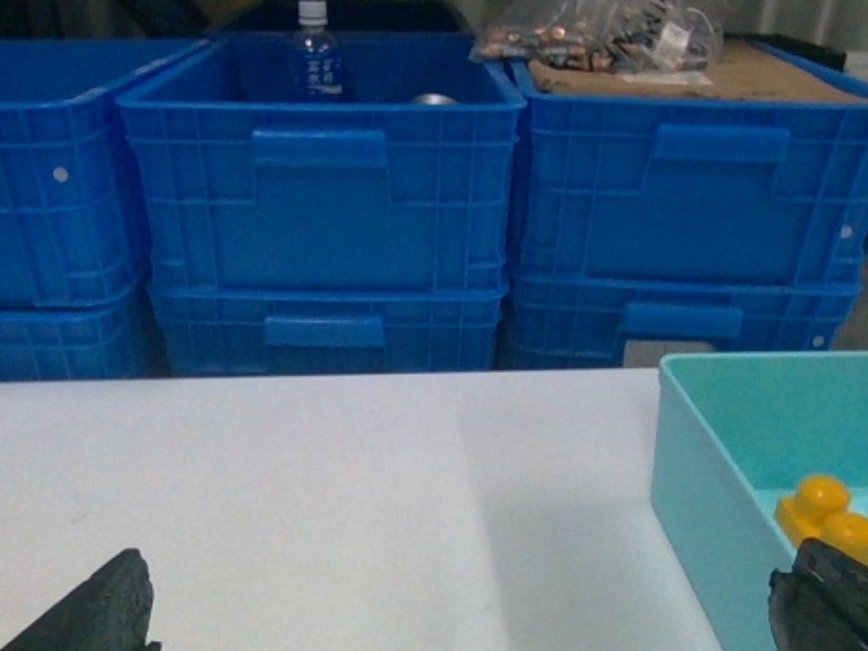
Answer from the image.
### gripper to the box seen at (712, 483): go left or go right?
Right, judging by the image.

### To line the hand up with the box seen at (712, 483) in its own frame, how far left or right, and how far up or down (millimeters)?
Shift 146 millimeters right and 169 millimeters down.

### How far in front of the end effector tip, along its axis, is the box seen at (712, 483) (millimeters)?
Looks like 232 millimeters.

